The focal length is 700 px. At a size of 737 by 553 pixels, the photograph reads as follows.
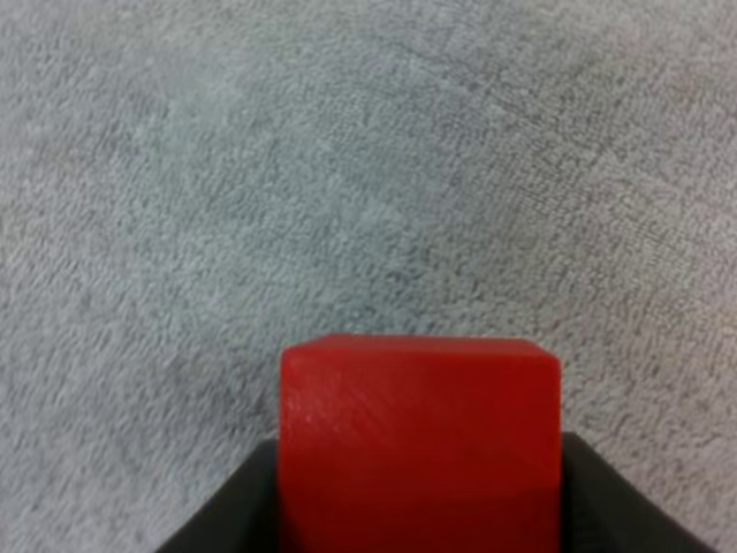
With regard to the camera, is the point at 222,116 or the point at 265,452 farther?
the point at 222,116

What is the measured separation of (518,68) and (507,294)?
2.76 inches

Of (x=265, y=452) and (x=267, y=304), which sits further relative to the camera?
(x=267, y=304)

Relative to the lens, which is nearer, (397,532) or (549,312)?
(397,532)

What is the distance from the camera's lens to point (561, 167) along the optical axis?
0.696 feet

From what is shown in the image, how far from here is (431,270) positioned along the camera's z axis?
20.8 cm

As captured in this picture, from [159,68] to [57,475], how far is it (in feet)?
0.404

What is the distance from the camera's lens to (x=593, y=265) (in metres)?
0.208

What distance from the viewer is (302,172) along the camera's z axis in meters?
0.212

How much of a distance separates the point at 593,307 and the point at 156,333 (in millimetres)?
128

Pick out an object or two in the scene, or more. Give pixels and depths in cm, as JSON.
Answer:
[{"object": "red cube", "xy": [420, 438], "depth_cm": 9.6}]

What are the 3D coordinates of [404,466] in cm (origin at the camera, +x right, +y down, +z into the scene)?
(0.4, 2.4, 9.6)

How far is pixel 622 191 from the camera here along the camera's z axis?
21.1cm

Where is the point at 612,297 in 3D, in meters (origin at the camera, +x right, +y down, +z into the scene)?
(0.069, 0.003, 0.207)

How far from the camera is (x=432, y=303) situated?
8.12 inches

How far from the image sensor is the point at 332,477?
0.096 m

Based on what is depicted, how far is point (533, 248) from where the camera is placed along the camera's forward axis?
20.9cm

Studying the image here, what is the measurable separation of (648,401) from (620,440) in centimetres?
1.4
